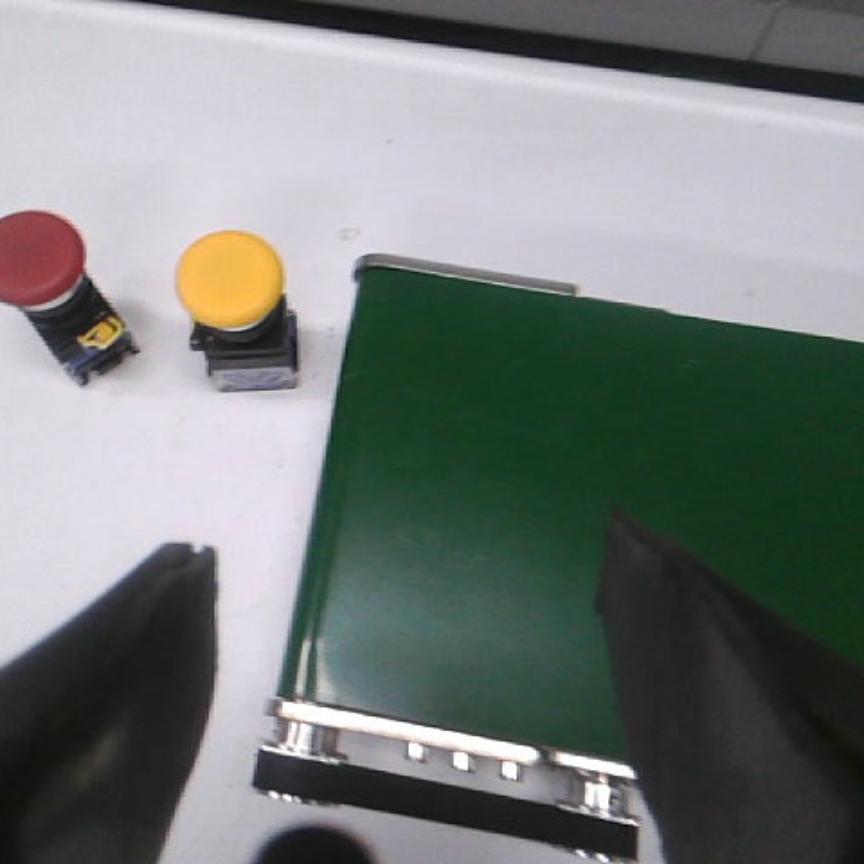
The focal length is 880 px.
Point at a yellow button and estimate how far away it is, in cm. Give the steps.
Location: (231, 274)
Edge pixels: (177, 279), (283, 279)
Size in the image = 283 − 177 = 106 px
Actual size ≈ 3.7 cm
Depth = focal length × actual size / size in the image = 880 × 3.7 / 106 = 30.7 cm
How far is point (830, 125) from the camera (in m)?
0.434
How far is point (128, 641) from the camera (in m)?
0.087
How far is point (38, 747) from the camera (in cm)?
7.1
